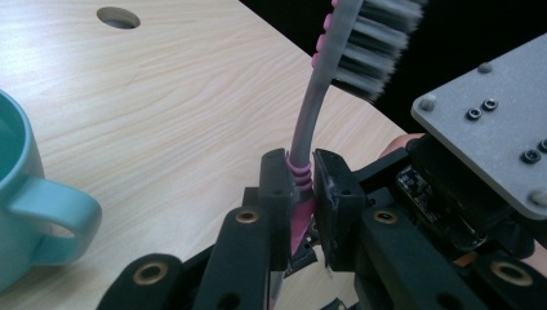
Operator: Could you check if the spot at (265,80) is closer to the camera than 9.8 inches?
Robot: no
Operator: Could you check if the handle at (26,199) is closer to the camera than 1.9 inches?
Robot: no
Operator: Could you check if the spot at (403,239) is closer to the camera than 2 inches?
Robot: no
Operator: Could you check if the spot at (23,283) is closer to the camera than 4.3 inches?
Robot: no
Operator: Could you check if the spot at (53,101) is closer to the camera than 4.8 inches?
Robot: no
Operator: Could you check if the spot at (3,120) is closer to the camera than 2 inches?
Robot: no
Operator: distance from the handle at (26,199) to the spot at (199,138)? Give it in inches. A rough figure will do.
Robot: 7
